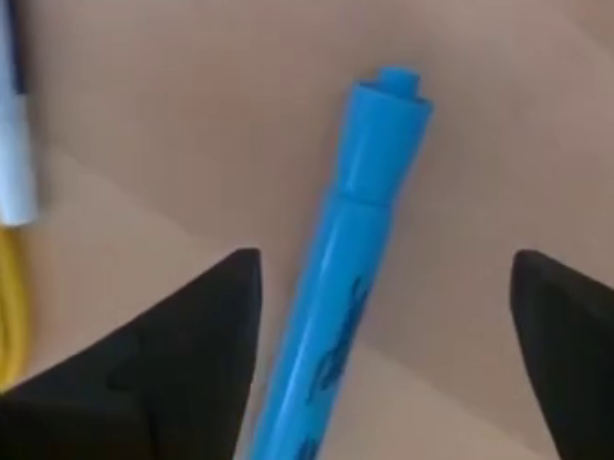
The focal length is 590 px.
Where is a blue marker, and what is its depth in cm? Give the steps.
Location: (387, 111)
Endpoints: (299, 283), (364, 305)
Span in the image = √((364 − 299)² + (305 − 283)²) = 69 px
True span ≈ 1.5 cm
Distance from the camera = focal length × true span ÷ span in the image = 590 × 1.5 ÷ 69 = 12.8 cm
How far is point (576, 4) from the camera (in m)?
0.13
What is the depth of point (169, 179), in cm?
13.9
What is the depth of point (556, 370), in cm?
8.9
